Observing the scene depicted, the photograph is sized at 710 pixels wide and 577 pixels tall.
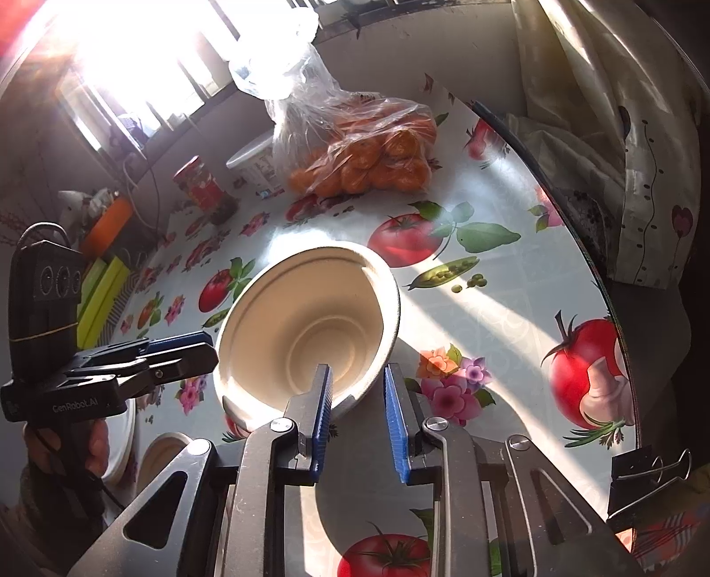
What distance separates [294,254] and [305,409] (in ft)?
0.429

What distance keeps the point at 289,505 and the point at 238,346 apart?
0.118 meters

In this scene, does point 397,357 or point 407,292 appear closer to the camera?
point 397,357

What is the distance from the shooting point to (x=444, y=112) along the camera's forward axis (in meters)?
0.316

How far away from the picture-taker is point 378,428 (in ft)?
0.498

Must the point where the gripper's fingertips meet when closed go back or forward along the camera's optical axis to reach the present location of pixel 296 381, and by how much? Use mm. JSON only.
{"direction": "forward", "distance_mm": 60}

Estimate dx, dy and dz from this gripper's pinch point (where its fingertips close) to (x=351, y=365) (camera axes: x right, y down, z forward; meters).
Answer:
(-0.003, 0.005, 0.050)

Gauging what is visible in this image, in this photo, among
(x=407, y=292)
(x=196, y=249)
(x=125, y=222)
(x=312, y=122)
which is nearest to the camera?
(x=407, y=292)

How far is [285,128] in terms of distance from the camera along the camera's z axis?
287 mm

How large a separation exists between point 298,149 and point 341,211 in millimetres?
105

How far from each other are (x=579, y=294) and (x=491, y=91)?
45.1 centimetres

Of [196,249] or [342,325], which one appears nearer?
[342,325]

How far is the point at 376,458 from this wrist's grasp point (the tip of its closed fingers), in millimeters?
58

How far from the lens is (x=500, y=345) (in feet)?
0.482

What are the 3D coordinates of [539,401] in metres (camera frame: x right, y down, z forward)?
(0.102, 0.055, 0.119)

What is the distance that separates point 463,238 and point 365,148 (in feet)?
0.462

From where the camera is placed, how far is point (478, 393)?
13.9 centimetres

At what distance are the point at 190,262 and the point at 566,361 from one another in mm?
538

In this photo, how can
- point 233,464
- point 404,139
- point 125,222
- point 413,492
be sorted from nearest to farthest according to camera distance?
point 233,464, point 413,492, point 404,139, point 125,222

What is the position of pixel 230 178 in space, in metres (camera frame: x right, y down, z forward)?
(-0.304, -0.303, 0.572)

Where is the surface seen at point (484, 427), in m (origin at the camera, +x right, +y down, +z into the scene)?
(0.071, 0.068, 0.126)

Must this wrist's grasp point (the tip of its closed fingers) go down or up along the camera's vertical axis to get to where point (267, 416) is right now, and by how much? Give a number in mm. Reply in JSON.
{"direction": "down", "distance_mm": 29}

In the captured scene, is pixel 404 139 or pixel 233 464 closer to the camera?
pixel 233 464

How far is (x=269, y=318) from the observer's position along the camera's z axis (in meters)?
0.202

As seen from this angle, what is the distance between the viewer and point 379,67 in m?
0.351

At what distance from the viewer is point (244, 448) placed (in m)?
0.068

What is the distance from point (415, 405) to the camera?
9.1 cm
